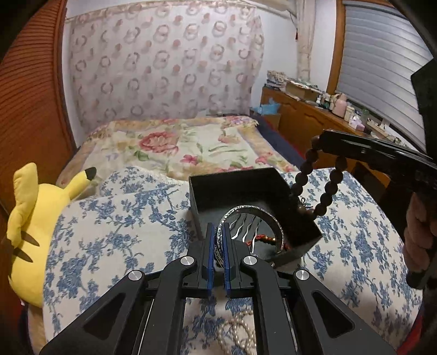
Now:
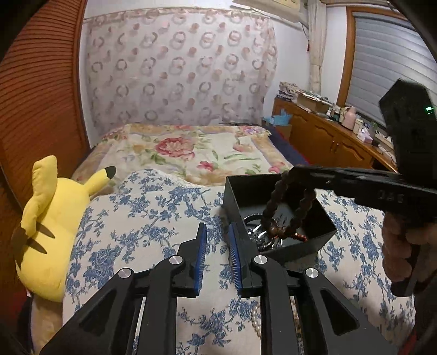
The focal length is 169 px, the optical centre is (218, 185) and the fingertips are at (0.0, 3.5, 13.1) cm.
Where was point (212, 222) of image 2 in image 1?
[177, 228]
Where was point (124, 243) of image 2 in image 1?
[90, 253]
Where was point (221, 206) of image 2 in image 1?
[188, 208]
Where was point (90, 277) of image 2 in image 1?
[62, 287]
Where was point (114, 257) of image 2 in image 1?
[81, 267]
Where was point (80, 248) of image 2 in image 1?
[53, 258]
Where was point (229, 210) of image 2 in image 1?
[194, 214]
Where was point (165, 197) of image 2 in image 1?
[130, 201]
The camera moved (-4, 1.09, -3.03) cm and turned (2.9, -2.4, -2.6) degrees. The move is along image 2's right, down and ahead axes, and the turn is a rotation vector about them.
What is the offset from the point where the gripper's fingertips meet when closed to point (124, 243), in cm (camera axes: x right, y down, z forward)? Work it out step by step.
Match in image 1: (90, 253)
Lens distortion: too large to triangulate
Estimated depth ≈ 19.9 cm
Right of the camera ≈ -13.1 cm
Down from the camera ≈ 8.1 cm
Offset = (right, down, depth) − fingertips = (-13.1, 8.1, 19.9) − (0.0, 3.5, 13.1) = (-13.1, 4.6, 6.8) cm
Between the fingers? no
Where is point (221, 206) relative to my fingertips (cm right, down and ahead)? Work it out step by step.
Match in image 1: (188, 208)
Lens distortion: small
Without the rotation = (188, 208) rotated by (-2.9, 2.4, 2.6) degrees = (194, 215)
Disparity in x = 194 − 221 = -27 px
Pixels from centre = 194 − 218 = -24 px
Depth = (focal length × move right − pixels from centre × move ahead) ÷ disparity = (169 × (-4) − (-24) × (-3.03)) ÷ (-27) = (-676 − 72.72) ÷ (-27) = -748.72 ÷ (-27) = 27.7 cm
Right of the camera = (x − centre x) × depth ÷ focal length = (221 − 218) × 27.7 ÷ 169 = 0.5 cm
Down from the camera = (y − centre y) × depth ÷ focal length = (206 − 185) × 27.7 ÷ 169 = 3.4 cm
Offset = (right, down, depth) − fingertips = (0.5, 3.4, 27.7) − (0.0, 3.5, 13.1) = (0.5, -0.1, 14.6) cm
Between the fingers? no
